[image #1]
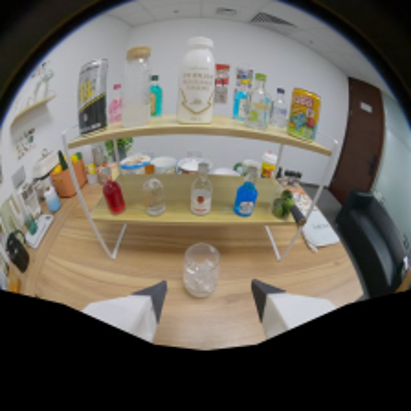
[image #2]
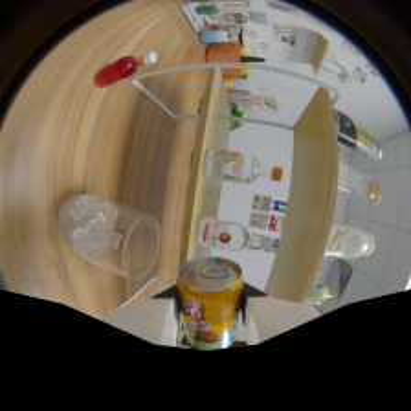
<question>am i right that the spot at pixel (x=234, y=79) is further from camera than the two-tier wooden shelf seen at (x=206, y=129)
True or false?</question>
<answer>True.</answer>
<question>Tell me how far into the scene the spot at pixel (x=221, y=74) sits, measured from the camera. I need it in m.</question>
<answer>0.184 m.</answer>
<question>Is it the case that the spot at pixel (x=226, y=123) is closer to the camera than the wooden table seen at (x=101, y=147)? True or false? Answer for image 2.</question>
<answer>False.</answer>
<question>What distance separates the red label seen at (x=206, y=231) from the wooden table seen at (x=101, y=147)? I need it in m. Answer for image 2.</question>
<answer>0.201 m.</answer>
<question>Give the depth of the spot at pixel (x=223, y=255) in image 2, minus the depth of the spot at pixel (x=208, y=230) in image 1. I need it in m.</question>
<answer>1.573 m.</answer>
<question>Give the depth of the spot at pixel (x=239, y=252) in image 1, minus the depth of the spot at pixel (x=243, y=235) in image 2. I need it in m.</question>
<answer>0.242 m.</answer>
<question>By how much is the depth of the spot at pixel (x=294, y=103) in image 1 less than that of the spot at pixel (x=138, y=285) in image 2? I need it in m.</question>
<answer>0.167 m.</answer>
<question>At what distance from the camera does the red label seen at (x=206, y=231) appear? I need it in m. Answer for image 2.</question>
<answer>0.198 m.</answer>
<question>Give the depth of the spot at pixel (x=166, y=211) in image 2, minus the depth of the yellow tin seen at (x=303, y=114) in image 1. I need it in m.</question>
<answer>0.276 m.</answer>
